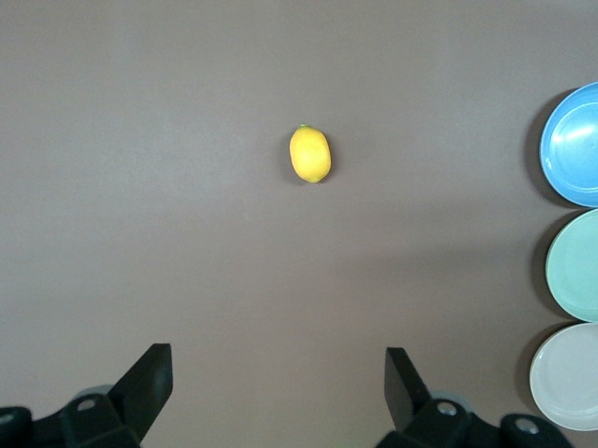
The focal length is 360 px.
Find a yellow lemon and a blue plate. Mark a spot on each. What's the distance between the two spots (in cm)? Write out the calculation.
Yellow lemon: at (310, 155), depth ~ 55.3 cm
Blue plate: at (576, 144), depth ~ 58.7 cm
Offset in the image plane ~ 43.6 cm
Depth offset = 58.7 - 55.3 = 3.4 cm
Total distance = sqrt(offset in the image plane**2 + depth offset**2) = sqrt(43.6**2 + 3.4**2) = 43.7 cm
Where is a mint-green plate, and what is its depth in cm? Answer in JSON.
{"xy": [577, 265], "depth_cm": 60.9}
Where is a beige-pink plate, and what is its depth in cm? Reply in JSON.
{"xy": [564, 377], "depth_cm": 63.6}
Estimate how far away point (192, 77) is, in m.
0.591
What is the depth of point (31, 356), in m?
0.657
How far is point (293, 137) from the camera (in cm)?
57.1
